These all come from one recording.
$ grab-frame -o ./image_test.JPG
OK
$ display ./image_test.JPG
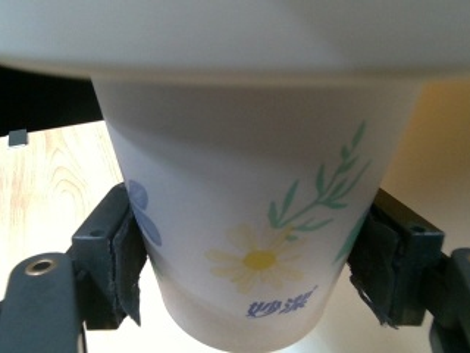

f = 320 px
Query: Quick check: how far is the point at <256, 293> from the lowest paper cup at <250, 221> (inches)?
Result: The vector from the point at <256, 293> to the lowest paper cup at <250, 221> has a length of 0.8 inches.
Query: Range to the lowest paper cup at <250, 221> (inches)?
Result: The depth at the lowest paper cup at <250, 221> is 2.2 inches.
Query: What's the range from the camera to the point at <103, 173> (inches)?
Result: Looking through the camera, the point at <103, 173> is about 12.9 inches away.
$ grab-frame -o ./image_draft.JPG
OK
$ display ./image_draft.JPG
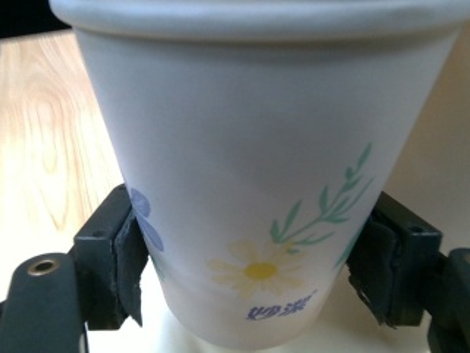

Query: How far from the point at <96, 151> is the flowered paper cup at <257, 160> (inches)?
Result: The real-world distance between the flowered paper cup at <257, 160> and the point at <96, 151> is approximately 7.6 inches.
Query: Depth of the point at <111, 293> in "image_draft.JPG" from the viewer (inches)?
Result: Measured from the camera, the point at <111, 293> in "image_draft.JPG" is 2.6 inches away.
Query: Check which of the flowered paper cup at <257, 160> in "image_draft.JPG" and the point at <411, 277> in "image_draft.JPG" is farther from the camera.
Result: Looking at the flowered paper cup at <257, 160> in "image_draft.JPG" and the point at <411, 277> in "image_draft.JPG", the one further back is the point at <411, 277> in "image_draft.JPG".
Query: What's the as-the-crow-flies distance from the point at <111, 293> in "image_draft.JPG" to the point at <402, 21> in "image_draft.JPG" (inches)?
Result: The distance separating the point at <111, 293> in "image_draft.JPG" and the point at <402, 21> in "image_draft.JPG" is roughly 2.7 inches.
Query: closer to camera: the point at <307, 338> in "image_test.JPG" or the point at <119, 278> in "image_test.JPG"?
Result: For the point at <307, 338> in "image_test.JPG" versus the point at <119, 278> in "image_test.JPG", closer to the camera is the point at <119, 278> in "image_test.JPG".
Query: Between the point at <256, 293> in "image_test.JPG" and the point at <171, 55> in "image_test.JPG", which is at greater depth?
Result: Of the point at <256, 293> in "image_test.JPG" and the point at <171, 55> in "image_test.JPG", the more remote from the camera is the point at <256, 293> in "image_test.JPG".
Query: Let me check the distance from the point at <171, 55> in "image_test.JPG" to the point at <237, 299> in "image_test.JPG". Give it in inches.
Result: The distance from the point at <171, 55> in "image_test.JPG" to the point at <237, 299> in "image_test.JPG" is 2.0 inches.
